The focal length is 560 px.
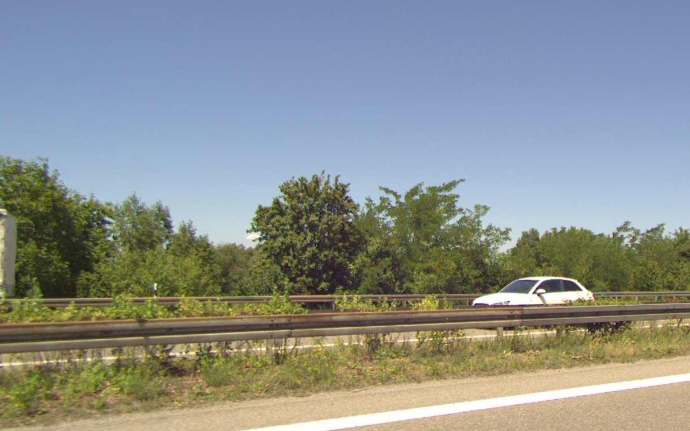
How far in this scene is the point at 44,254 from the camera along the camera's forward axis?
18.2m

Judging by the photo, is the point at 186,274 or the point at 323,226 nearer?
the point at 186,274

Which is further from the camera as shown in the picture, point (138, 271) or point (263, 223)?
point (263, 223)

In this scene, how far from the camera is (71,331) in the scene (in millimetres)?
6758

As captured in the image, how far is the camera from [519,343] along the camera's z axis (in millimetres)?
9485

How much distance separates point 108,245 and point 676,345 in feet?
92.1

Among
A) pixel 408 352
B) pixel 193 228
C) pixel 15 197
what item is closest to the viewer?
pixel 408 352

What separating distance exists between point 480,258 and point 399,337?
91.6ft

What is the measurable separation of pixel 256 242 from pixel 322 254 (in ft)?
14.3

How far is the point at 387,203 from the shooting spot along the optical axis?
3617 cm

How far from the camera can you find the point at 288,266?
30123 millimetres

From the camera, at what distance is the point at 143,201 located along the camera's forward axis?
105ft

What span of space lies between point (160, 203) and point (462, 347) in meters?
30.1

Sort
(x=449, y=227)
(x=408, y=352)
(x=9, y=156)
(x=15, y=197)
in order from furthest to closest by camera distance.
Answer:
(x=449, y=227) > (x=9, y=156) > (x=15, y=197) > (x=408, y=352)

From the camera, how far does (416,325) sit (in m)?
8.41

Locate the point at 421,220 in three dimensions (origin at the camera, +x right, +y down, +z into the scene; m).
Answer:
(5.20, 0.27, 37.80)

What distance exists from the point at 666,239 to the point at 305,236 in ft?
95.4

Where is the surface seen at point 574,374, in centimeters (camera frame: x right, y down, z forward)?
(299, 200, 690)

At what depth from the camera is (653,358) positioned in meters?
8.11

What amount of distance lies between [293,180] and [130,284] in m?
10.0

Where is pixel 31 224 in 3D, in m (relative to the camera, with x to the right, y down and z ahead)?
(-9.19, 0.30, 18.21)

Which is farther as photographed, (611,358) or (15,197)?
(15,197)

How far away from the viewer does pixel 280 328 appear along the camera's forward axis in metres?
7.57
